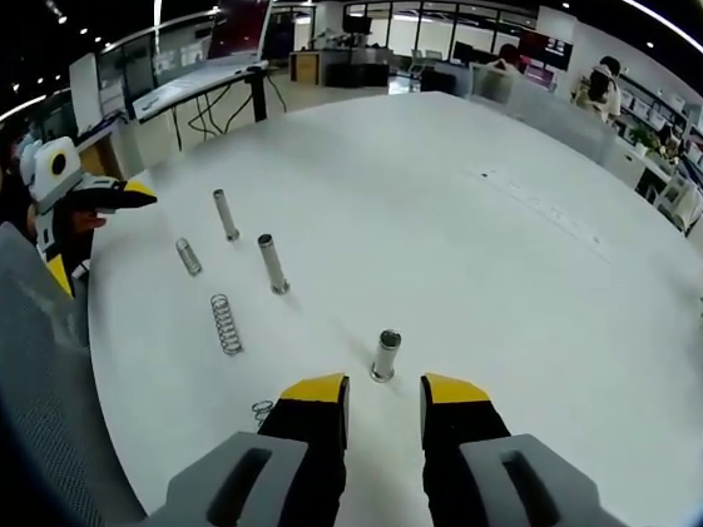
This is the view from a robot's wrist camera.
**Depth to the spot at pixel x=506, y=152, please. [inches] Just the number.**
18.9

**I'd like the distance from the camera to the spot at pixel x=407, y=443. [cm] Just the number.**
14.1

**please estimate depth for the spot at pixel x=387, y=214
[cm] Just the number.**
29.9

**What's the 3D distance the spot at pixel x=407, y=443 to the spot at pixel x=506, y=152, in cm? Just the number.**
58.8

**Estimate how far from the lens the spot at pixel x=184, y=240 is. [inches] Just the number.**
10.2

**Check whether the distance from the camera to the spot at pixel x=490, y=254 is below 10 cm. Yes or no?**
No.

